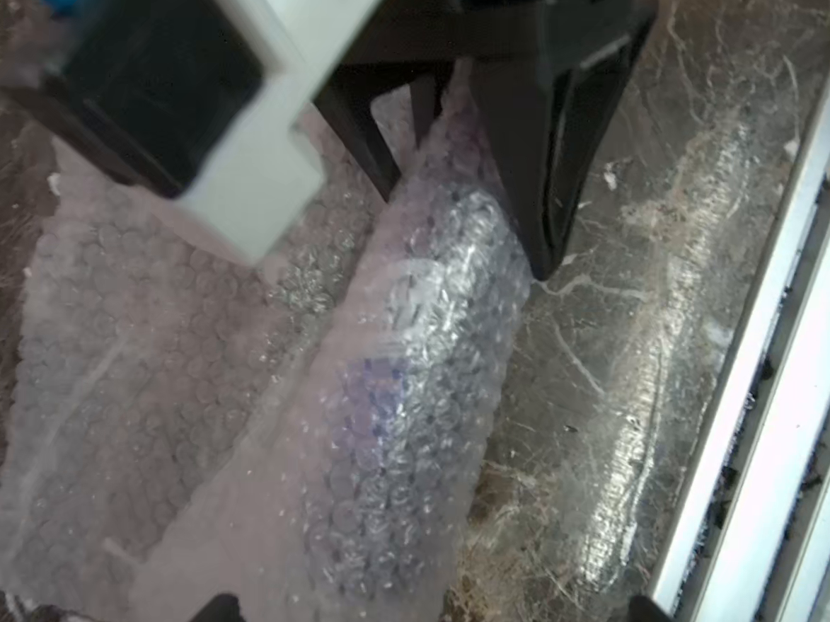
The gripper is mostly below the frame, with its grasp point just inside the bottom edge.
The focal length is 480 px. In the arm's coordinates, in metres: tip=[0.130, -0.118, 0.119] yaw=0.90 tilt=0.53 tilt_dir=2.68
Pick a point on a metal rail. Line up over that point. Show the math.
Metal rail: pixel (794, 369)
Where the gripper would land: (456, 514)
Error right in the image ≈ 0.136 m
Error up in the image ≈ 0.048 m
Image right, in the arm's axes = (cos(yaw), sin(yaw)) = (cos(0.90), sin(0.90)) = (0.622, 0.783)
Image up, in the arm's axes = (-sin(yaw), cos(yaw)) = (-0.783, 0.622)
Move = error right × image right + error up × image up = 0.136 × (0.622, 0.783) + 0.048 × (-0.783, 0.622) = (0.047, 0.136) m
New position = tip + move = (0.130, -0.118) + (0.047, 0.136) = (0.177, 0.018) m
Distance to move = √(0.047² + 0.136²) = 0.144 m
Lined up to begin with (within 0.02 m)? 0.144 ≥ 0.02, so no
